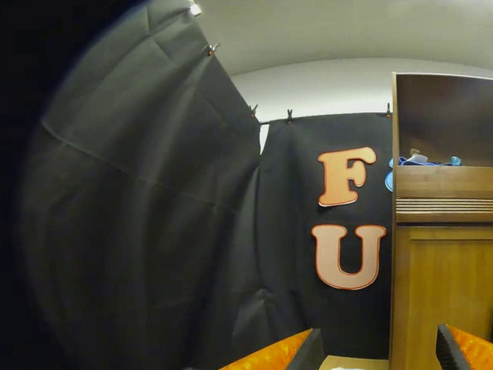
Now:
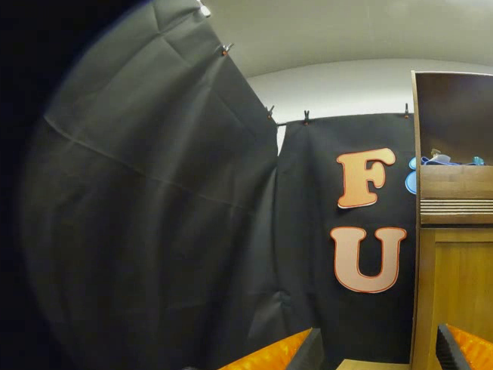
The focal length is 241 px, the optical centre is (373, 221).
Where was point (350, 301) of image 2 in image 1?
[329, 297]
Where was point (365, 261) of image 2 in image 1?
[346, 258]
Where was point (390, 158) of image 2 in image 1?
[371, 157]
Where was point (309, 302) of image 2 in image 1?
[291, 299]
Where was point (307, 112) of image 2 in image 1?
[290, 111]
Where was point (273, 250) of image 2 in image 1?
[256, 248]
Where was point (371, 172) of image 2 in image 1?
[352, 171]
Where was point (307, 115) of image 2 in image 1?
[290, 114]
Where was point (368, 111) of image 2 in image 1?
[350, 110]
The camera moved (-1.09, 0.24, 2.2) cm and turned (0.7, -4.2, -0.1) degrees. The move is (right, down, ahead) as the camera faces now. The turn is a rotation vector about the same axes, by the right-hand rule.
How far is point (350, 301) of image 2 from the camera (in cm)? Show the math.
In image 1: (329, 297)
Lens distortion: too large to triangulate
Depth ≈ 100.2 cm
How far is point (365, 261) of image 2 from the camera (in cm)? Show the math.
In image 1: (346, 258)
Lens distortion: too large to triangulate
Depth ≈ 99.8 cm
